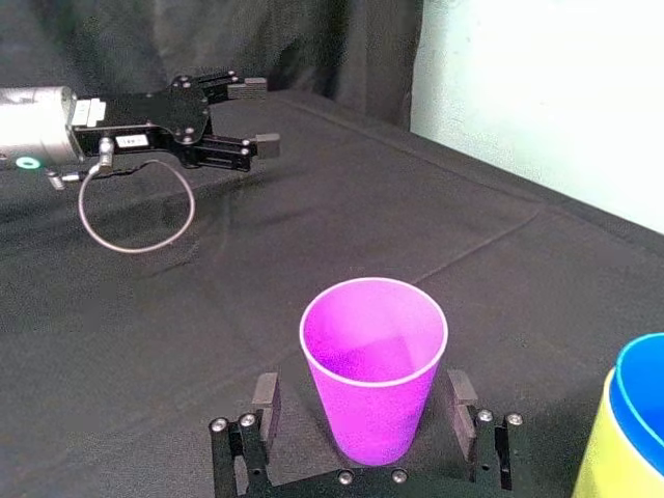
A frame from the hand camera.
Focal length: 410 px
Query: Tell me the distance from the viewpoint to pixel (x=574, y=105). Answer in millimeters. No need to be exact.
Result: Roughly 630 mm.
Query: Which is the far one, pixel (x=66, y=258) or pixel (x=610, y=113)?
Result: Pixel (x=610, y=113).
Query: Say the depth of pixel (x=161, y=175). Answer in millimeters. No need to be exact.
Result: Roughly 508 mm.
